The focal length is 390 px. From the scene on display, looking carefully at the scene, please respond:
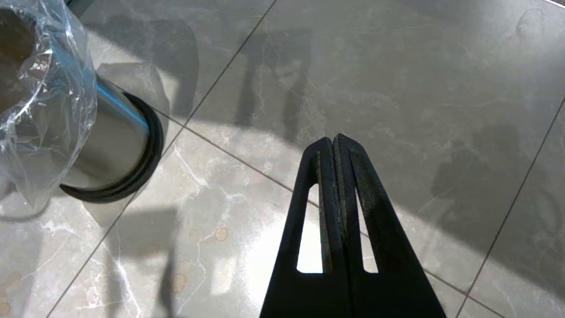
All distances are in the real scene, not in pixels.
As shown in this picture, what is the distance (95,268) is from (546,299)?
758 millimetres

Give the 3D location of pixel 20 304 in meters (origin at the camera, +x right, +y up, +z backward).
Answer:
(-0.464, -0.258, -0.709)

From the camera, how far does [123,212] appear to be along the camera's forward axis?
2.401ft

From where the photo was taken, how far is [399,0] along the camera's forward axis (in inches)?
30.62

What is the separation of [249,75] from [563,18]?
2.009 feet

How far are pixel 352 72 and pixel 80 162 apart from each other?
0.497m

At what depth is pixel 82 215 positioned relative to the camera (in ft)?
2.431

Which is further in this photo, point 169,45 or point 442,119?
point 169,45

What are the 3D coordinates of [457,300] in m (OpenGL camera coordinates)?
(0.281, -0.225, -0.601)

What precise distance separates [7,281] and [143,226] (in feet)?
0.878

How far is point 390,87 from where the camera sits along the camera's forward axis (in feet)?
2.382

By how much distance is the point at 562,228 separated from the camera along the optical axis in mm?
610

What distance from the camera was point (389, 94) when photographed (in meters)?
0.722

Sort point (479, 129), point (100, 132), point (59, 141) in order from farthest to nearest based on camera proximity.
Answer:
point (479, 129) → point (100, 132) → point (59, 141)

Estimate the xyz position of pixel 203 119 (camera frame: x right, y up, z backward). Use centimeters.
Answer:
(-14.9, 7.6, -76.2)

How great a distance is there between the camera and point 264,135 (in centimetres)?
73.4

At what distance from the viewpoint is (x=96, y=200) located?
73.8 centimetres

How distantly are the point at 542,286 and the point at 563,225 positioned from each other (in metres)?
0.108

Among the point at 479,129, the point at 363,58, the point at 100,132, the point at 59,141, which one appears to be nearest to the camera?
the point at 59,141

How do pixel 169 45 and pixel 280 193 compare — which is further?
pixel 169 45

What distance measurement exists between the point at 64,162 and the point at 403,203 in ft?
1.709

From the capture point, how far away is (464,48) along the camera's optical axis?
0.726 m

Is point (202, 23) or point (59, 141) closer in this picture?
point (59, 141)
